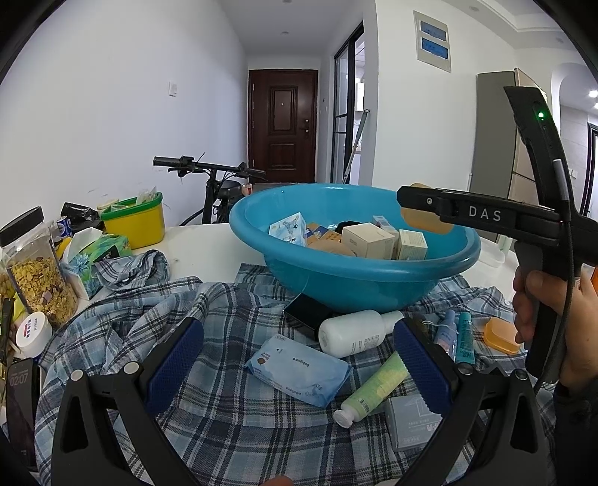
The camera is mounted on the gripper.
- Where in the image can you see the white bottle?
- (x=355, y=334)
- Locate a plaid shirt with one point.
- (x=231, y=419)
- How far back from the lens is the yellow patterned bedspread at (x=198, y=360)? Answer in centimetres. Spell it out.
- Yellow patterned bedspread not found
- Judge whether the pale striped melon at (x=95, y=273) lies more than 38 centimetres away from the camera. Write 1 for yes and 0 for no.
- Not visible
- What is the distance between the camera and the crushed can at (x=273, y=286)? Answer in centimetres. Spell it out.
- Not in the image
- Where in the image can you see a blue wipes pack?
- (x=297, y=368)
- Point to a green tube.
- (x=373, y=390)
